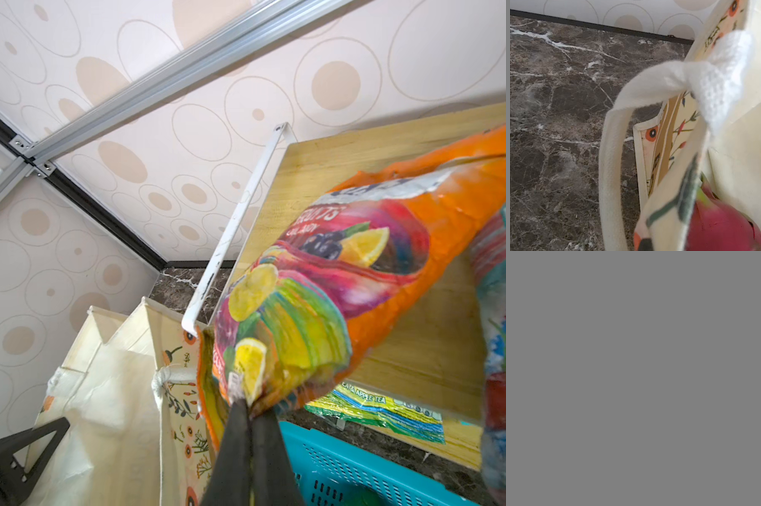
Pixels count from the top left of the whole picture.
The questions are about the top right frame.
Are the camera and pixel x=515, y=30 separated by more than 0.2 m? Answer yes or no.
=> yes
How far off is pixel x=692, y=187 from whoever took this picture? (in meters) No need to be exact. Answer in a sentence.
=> From the viewpoint of this photo, pixel x=692, y=187 is 0.07 m away.
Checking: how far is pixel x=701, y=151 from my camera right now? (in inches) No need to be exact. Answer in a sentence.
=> From where the picture was taken, pixel x=701, y=151 is about 3 in away.
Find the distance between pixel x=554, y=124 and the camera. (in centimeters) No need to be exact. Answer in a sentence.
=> The camera sees pixel x=554, y=124 at a depth of 37 cm.
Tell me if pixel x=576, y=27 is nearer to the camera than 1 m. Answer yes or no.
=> yes
